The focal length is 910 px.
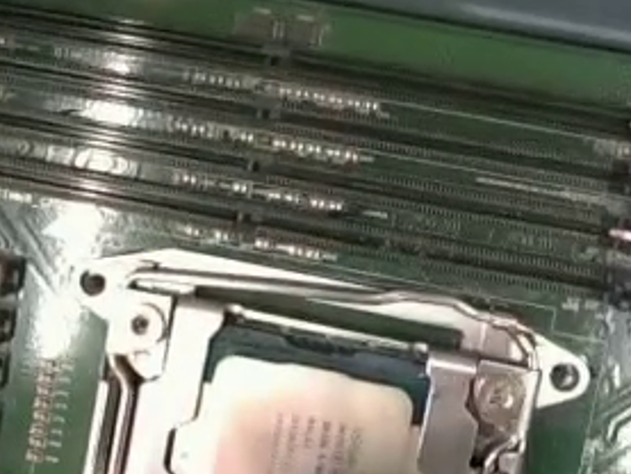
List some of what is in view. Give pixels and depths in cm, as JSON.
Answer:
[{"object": "cpu", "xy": [290, 438], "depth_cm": 17.6}, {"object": "metal socket bracket", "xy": [140, 381], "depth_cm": 18.0}]

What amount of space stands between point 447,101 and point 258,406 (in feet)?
0.227

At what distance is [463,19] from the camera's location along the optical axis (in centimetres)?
17.5

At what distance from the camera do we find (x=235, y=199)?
0.587ft

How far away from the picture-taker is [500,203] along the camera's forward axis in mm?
176

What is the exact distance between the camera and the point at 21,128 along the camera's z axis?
179 millimetres

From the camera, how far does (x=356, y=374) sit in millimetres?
175

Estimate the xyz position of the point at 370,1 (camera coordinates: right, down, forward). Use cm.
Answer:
(1.1, -4.6, 17.5)

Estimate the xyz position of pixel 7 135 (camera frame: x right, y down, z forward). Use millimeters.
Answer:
(-62, -21, 179)

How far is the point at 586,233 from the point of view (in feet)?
0.577

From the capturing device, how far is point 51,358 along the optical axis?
0.184 m

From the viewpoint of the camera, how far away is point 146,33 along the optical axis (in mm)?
177

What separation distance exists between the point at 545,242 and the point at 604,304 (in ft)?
0.056

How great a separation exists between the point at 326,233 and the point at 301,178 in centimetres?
1.2
